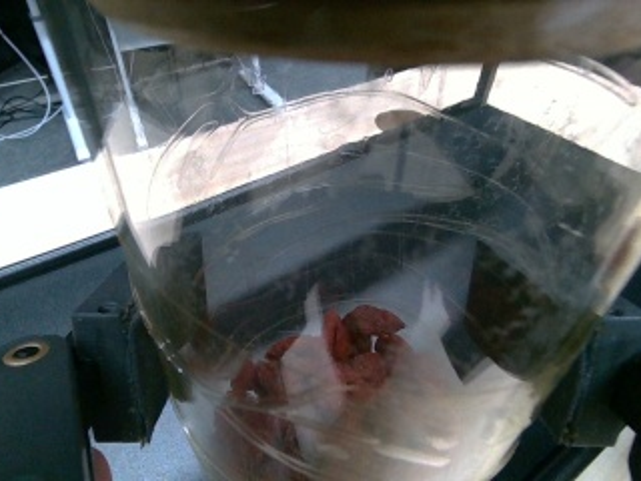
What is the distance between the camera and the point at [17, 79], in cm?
Depth: 168.5 cm.
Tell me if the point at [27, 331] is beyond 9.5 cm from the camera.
Yes
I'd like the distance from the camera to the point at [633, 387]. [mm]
74 mm from the camera.
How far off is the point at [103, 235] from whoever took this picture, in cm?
22.1 cm, roughly.
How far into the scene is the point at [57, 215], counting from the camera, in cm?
I'd estimate 25.7 cm.
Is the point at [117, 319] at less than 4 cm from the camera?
No
